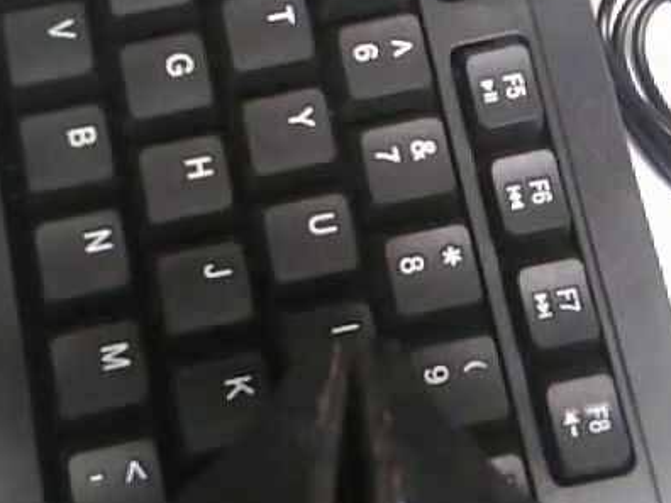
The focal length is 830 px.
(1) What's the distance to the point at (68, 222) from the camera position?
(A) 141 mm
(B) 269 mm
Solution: (A) 141 mm
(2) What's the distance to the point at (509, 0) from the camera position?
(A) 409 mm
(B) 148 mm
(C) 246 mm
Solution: (B) 148 mm
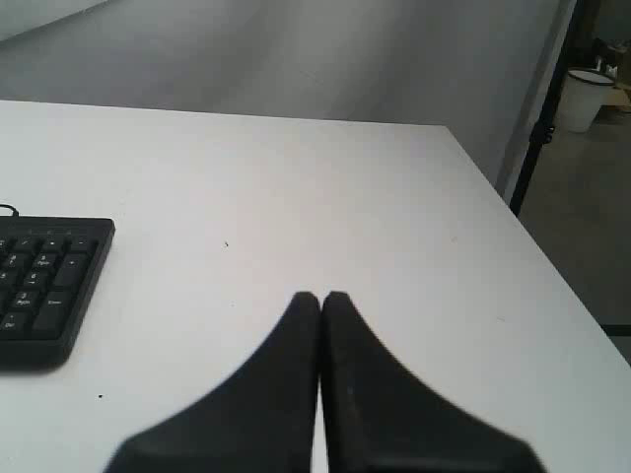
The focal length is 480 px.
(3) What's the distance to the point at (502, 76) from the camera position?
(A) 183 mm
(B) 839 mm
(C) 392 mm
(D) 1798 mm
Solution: (B) 839 mm
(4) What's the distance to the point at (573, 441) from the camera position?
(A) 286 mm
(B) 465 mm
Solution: (A) 286 mm
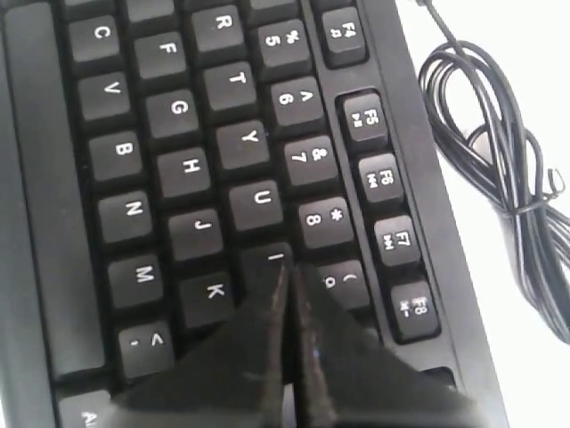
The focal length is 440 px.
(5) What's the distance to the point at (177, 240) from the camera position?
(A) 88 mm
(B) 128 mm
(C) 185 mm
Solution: (B) 128 mm
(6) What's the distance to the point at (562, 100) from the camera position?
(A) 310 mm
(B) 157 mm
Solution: (B) 157 mm
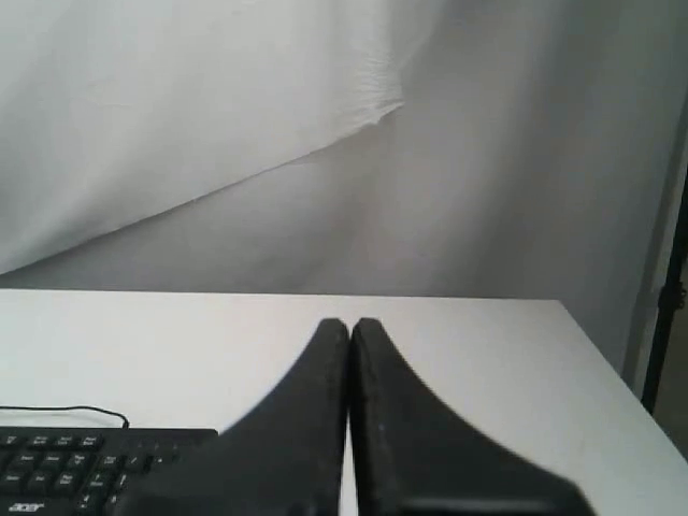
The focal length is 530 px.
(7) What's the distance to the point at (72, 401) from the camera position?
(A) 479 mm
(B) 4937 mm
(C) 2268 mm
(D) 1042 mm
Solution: (A) 479 mm
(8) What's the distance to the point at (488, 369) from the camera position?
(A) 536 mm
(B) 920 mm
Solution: (A) 536 mm
